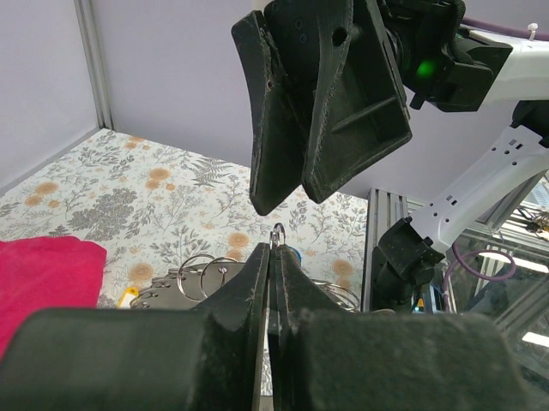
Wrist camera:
* **camera range to the surface at (214, 250) (cm):** 61.0
* **camera range to the surface at (359, 96) (cm):** 17.9
* **camera range to the surface at (308, 28) (cm):** 17.8
* **camera range to the surface at (394, 204) (cm):** 80.5
